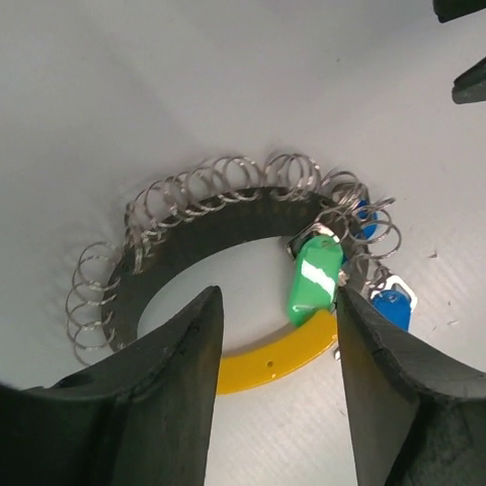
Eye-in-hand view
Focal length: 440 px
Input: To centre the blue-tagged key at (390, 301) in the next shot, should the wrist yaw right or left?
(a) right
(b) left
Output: a
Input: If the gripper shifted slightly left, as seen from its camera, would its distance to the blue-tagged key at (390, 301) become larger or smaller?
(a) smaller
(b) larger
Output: b
